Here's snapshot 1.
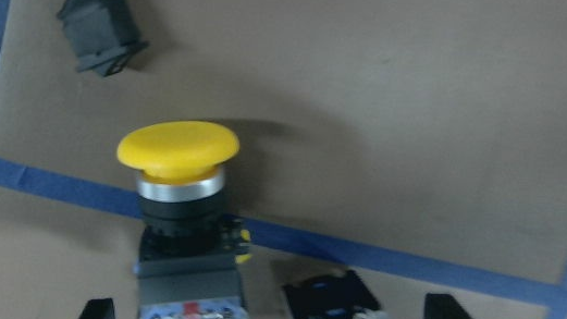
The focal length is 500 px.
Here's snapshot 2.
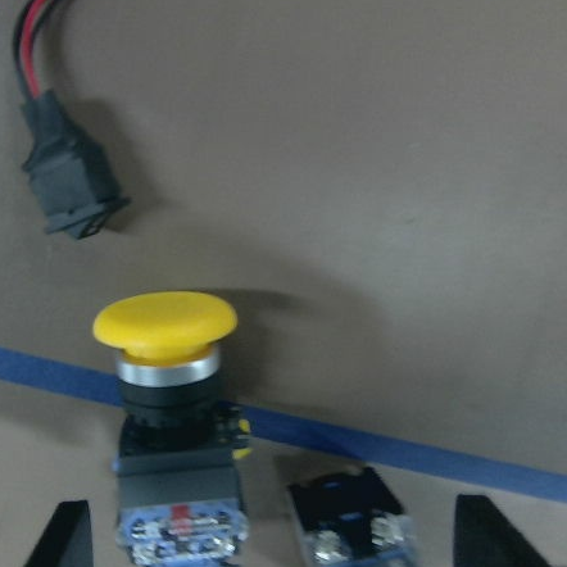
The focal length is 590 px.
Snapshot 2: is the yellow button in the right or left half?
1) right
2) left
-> 2
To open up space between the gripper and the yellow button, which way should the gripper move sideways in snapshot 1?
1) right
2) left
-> 1
